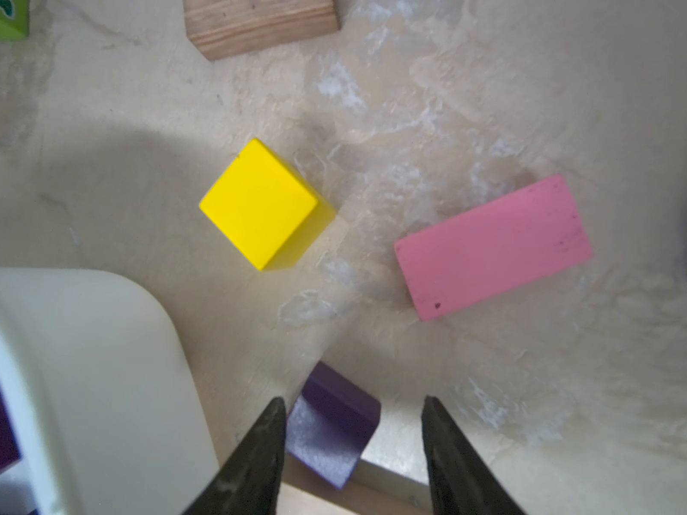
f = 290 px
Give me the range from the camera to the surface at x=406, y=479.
4.7 in
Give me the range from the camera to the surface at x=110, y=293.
4.3 in
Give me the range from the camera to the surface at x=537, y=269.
3.8 in
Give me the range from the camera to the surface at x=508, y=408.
4.4 in
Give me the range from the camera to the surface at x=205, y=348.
5.3 in
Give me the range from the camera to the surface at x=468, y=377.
4.5 in
